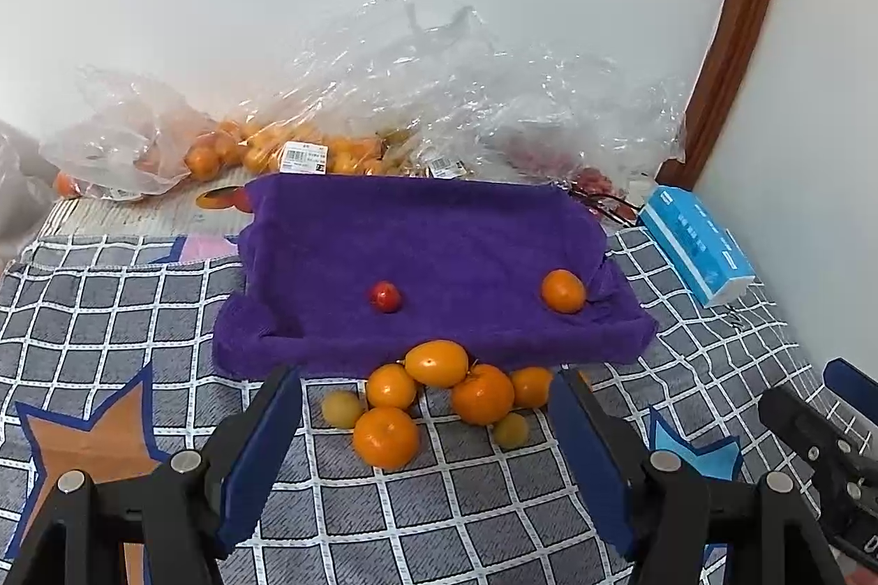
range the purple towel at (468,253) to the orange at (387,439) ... 221 mm.
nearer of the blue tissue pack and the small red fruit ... The small red fruit.
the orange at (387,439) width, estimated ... 41 mm.
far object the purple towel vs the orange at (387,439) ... The purple towel.
